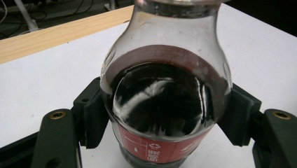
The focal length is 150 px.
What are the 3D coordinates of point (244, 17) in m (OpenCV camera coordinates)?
(0.227, -0.158, 0.359)

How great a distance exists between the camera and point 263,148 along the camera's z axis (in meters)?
0.066

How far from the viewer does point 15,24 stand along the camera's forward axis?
51.65 inches

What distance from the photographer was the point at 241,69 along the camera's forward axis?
0.802 feet

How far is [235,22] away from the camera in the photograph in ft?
1.124

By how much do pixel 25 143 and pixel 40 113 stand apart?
0.134 metres

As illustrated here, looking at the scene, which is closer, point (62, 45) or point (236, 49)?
point (62, 45)

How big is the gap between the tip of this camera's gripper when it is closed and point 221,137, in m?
0.107

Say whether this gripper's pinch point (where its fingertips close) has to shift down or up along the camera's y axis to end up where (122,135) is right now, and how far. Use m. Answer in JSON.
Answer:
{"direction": "down", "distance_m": 0.019}

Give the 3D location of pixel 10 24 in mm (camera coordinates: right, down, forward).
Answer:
(-1195, -519, 1306)

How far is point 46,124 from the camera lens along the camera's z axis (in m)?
0.063

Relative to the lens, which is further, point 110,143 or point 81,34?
point 81,34

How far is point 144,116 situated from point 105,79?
0.027m

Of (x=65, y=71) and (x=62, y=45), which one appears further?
(x=62, y=45)

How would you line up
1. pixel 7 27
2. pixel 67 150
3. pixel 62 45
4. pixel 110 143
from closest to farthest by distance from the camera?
pixel 67 150 < pixel 110 143 < pixel 62 45 < pixel 7 27

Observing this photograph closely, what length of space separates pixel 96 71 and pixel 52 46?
11.8 centimetres

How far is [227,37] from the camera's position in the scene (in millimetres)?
300

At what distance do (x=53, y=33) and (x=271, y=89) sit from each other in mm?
388

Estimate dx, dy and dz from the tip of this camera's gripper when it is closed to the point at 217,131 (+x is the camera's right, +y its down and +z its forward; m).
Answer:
(0.070, 0.048, 0.061)

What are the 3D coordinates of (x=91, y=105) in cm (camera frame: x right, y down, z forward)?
(-2.7, 1.0, 7.3)

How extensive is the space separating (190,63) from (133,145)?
5.0cm

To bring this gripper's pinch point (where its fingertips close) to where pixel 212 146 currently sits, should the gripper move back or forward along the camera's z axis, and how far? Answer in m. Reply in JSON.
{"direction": "forward", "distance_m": 0.050}

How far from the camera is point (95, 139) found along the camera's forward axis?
7.8 centimetres

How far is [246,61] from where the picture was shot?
258 millimetres

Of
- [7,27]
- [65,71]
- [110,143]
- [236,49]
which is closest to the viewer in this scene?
[110,143]

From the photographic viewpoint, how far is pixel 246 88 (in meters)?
0.219
